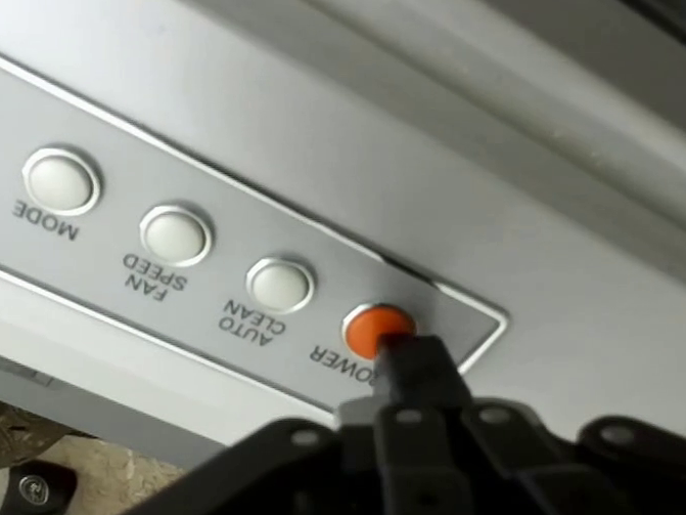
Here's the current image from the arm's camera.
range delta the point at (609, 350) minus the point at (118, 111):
4.2 cm
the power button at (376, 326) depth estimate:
17.0 cm
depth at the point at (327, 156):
14.9 cm
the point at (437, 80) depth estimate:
15.4 cm
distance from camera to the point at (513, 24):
14.5 cm
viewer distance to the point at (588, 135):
16.2 cm
